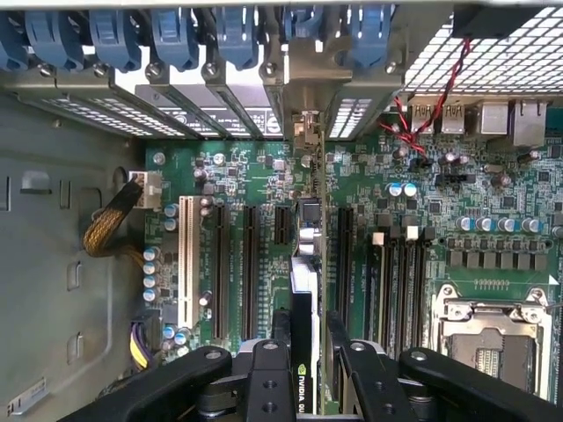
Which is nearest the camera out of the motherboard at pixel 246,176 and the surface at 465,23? the surface at 465,23
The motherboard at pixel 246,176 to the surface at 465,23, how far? about 15.8 centimetres
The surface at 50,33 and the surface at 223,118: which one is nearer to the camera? the surface at 50,33
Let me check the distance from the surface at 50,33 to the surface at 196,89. about 4.7 centimetres
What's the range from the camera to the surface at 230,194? about 22.9 centimetres
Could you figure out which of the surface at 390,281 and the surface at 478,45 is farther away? the surface at 390,281
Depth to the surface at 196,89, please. about 12.8 centimetres
